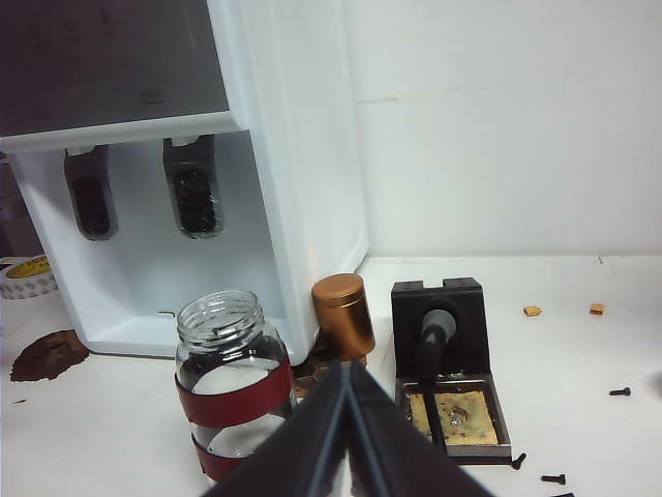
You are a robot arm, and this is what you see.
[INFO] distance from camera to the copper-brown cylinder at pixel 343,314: 16 inches.
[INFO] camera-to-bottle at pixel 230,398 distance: 10 inches.
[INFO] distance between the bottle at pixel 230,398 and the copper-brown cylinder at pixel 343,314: 7 inches.
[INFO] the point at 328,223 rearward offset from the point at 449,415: 5 inches.
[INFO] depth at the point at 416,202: 23 inches.
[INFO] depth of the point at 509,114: 20 inches.
